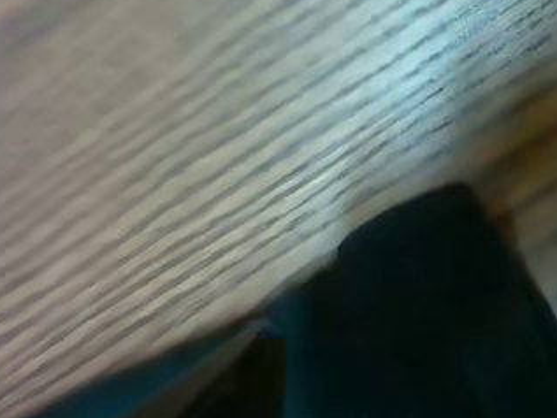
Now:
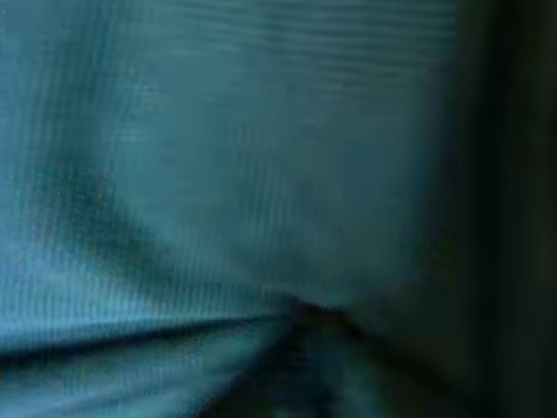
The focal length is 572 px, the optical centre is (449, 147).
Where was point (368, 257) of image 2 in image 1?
out of view
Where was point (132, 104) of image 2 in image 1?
out of view
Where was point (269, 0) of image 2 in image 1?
out of view
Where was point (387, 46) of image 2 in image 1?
out of view
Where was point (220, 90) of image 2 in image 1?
out of view
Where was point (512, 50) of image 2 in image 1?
out of view
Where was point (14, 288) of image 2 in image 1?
out of view
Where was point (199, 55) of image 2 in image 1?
out of view
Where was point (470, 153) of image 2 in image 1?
out of view
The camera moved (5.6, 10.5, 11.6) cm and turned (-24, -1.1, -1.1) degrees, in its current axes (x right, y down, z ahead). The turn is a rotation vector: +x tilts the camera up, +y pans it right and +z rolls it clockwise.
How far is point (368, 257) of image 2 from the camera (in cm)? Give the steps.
Same point in image 1: out of view, so can't triangulate
Depth: about 7.9 cm
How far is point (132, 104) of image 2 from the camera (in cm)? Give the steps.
Same point in image 1: out of view, so can't triangulate
Depth: about 7.6 cm
